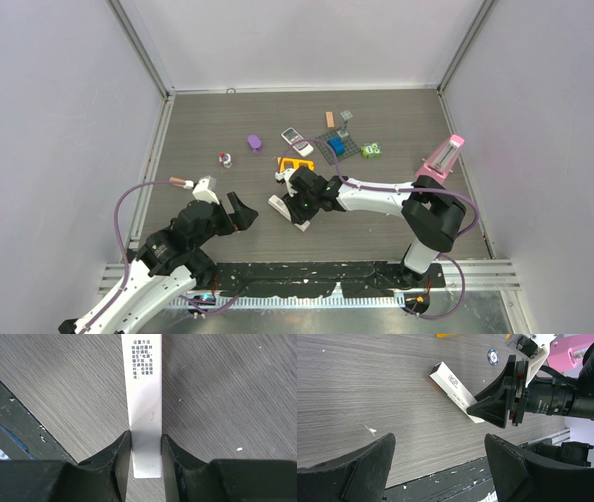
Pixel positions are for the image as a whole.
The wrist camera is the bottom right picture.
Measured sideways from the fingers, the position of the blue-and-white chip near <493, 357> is 0.130 m right.
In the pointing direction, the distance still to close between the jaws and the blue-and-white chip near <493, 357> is 0.293 m.
